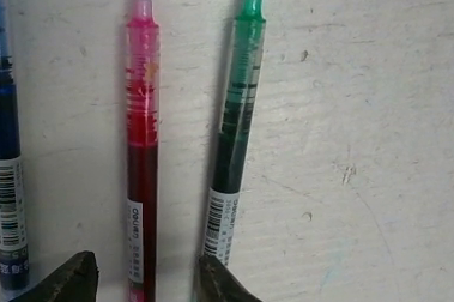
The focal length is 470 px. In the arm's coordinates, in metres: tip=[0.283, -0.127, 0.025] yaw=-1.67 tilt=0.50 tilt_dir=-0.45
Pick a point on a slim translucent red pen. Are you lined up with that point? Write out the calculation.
Slim translucent red pen: at (140, 29)
Spot straight below the gripper: (142, 257)
Offset right in the picture ≈ 0.000 m
Offset up in the picture ≈ 0.069 m
Picture right, in the arm's axes = (cos(yaw), sin(yaw)) = (cos(-1.67), sin(-1.67)) = (-0.099, -0.995)
Picture up, in the arm's axes = (-sin(yaw), cos(yaw)) = (0.995, -0.099)
Move = offset right × picture right + offset up × picture up = 0.000 × (-0.099, -0.995) + 0.069 × (0.995, -0.099) = (0.069, -0.007) m
New position = tip + move = (0.283, -0.127) + (0.069, -0.007) = (0.352, -0.134) m
Distance to move = √(0.069² + (-0.007)²) = 0.069 m
Lined up (within 0.02 m)? 0.069 ≥ 0.02, so no
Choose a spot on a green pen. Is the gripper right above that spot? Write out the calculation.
Green pen: at (249, 22)
Spot straight below the gripper: (142, 257)
Offset right in the picture ≈ 0.030 m
Offset up in the picture ≈ 0.071 m
Picture right, in the arm's axes = (cos(yaw), sin(yaw)) = (cos(-1.67), sin(-1.67)) = (-0.099, -0.995)
Picture up, in the arm's axes = (-sin(yaw), cos(yaw)) = (0.995, -0.099)
Move = offset right × picture right + offset up × picture up = 0.030 × (-0.099, -0.995) + 0.071 × (0.995, -0.099) = (0.068, -0.037) m
New position = tip + move = (0.283, -0.127) + (0.068, -0.037) = (0.351, -0.164) m
Distance to move = √(0.068² + (-0.037)²) = 0.077 m
Lined up (within 0.02 m)? 0.077 ≥ 0.02, so no
